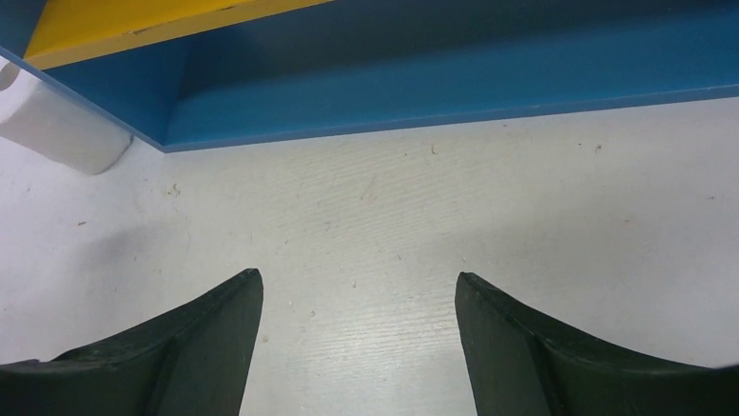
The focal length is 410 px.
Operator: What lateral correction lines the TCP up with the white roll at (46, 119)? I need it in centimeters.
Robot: 29.6 centimeters to the left
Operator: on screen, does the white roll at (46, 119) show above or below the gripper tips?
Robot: above
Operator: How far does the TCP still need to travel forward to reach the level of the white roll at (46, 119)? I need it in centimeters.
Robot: about 24.2 centimeters
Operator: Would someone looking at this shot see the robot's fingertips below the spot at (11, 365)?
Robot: no
